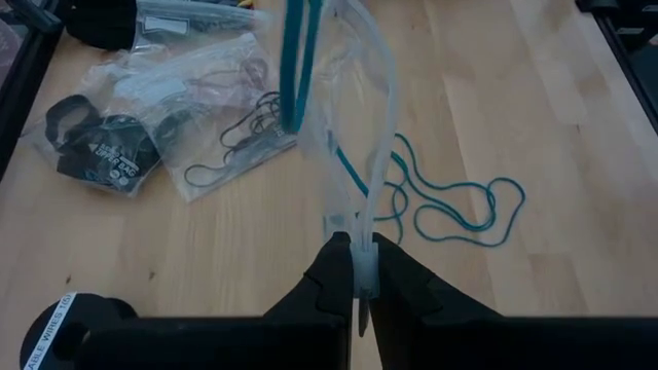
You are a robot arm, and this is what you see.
- Distance of the point at [618, 159] from the lens?
A. 3260 millimeters B. 770 millimeters C. 374 millimeters D. 1584 millimeters
- C.
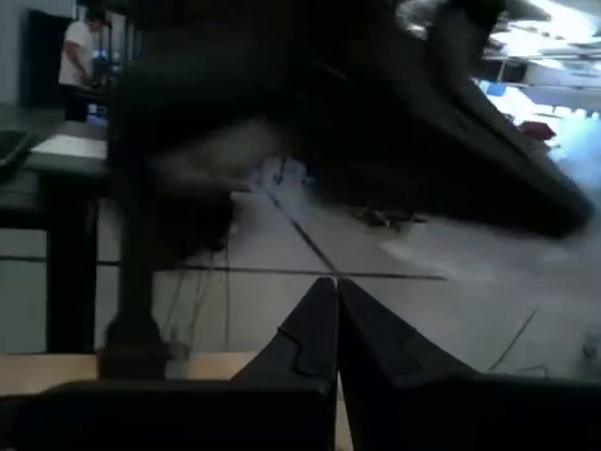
- Distance of the point at [339, 241] from the lens?
A. 3710 millimeters B. 6131 millimeters
- A.
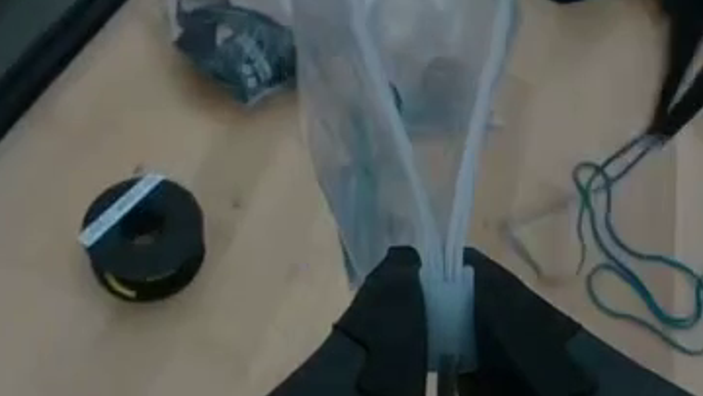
- Distance of the point at [166, 14] from the lens?
A. 492 millimeters B. 255 millimeters C. 132 millimeters
- A.
